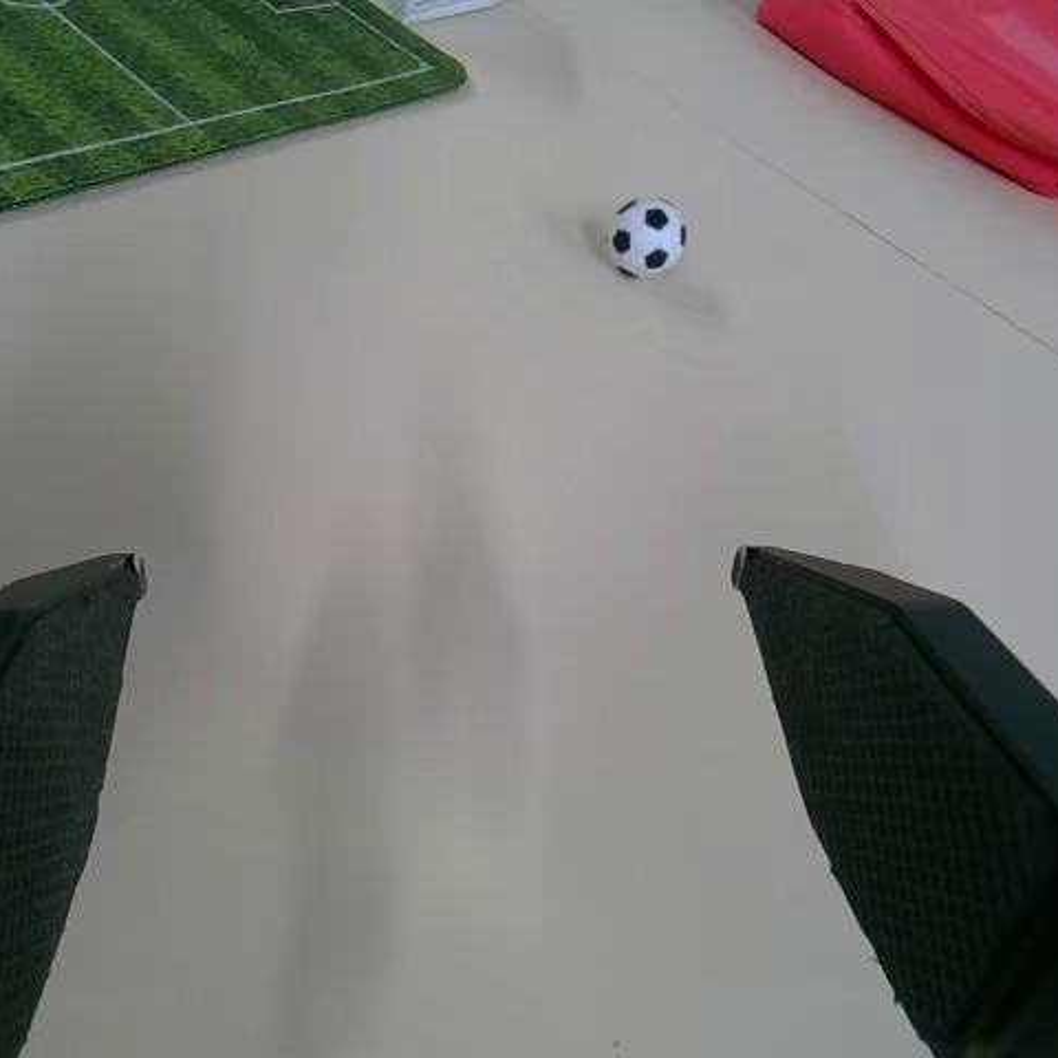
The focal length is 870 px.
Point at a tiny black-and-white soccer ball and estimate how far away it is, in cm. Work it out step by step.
Position in the image: (649, 236)
Edge pixels: (605, 239), (686, 239)
Size in the image = 686 - 605 = 81 px
True size: about 2.4 cm
Distance = focal length * true size / size in the image = 870 * 2.4 / 81 = 25.8 cm
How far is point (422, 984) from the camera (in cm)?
13.3
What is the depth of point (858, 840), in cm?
7.7
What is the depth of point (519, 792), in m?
0.16
